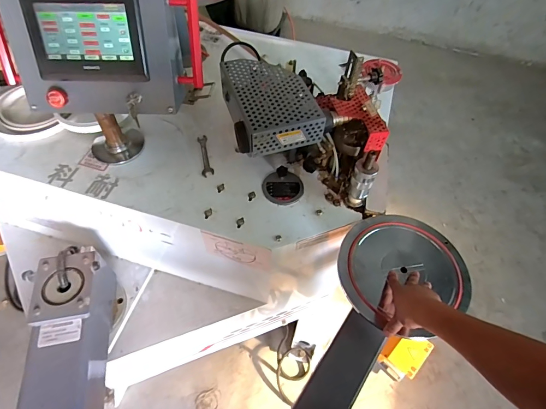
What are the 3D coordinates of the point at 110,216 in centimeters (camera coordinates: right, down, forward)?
(-45.1, 3.4, 95.2)

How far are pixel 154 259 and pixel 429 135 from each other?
7.361 ft

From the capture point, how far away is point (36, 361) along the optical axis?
0.83 metres

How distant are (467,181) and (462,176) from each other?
47mm

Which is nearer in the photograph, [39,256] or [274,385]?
[39,256]

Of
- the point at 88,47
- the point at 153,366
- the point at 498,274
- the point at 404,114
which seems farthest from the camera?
the point at 404,114

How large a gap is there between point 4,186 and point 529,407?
1296mm

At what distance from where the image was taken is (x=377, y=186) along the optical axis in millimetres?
902

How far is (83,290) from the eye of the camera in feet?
3.03

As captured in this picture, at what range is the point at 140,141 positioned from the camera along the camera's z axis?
0.97 meters

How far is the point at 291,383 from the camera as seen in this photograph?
1.44 metres

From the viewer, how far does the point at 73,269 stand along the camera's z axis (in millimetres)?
950

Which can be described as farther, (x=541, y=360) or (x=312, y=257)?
(x=312, y=257)

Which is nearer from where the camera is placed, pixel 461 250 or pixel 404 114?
pixel 461 250

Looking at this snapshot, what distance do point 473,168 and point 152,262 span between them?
2.10 m

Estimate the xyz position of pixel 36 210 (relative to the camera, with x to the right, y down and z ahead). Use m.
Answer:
(-0.729, 0.018, 1.059)

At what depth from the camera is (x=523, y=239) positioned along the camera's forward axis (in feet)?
6.56

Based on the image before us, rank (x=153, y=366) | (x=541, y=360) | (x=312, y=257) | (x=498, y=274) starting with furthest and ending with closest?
(x=498, y=274), (x=312, y=257), (x=153, y=366), (x=541, y=360)

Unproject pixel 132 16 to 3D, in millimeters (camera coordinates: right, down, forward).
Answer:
(-236, -316, 575)

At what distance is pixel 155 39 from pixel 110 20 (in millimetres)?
78

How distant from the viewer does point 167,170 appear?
0.93 meters

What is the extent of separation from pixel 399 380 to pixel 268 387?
558 mm

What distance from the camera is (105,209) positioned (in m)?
0.93
